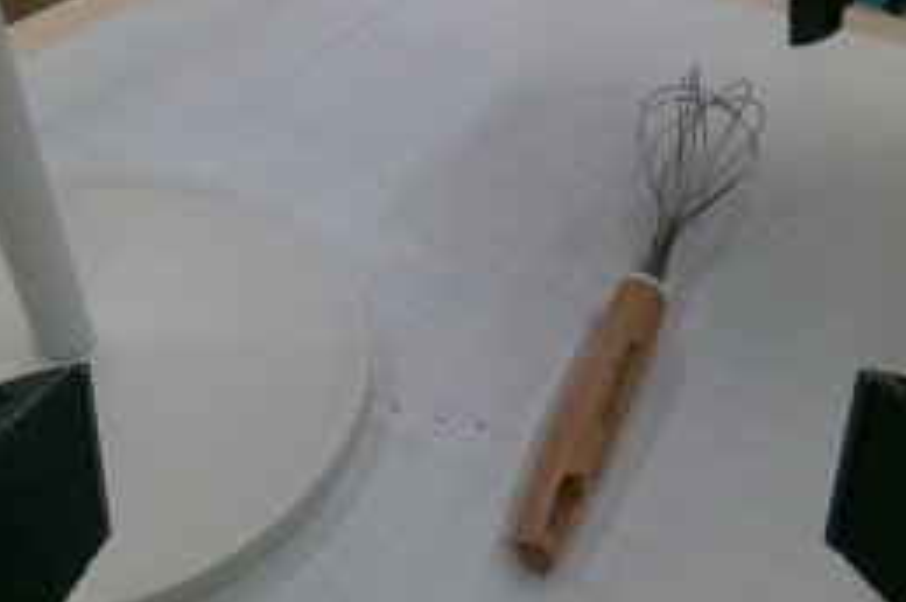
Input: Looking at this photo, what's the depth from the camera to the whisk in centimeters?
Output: 42.6
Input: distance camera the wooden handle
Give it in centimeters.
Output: 25.9
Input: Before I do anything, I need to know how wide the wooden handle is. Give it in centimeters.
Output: 2.0
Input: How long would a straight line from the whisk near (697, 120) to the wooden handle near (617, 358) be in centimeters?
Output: 23.4
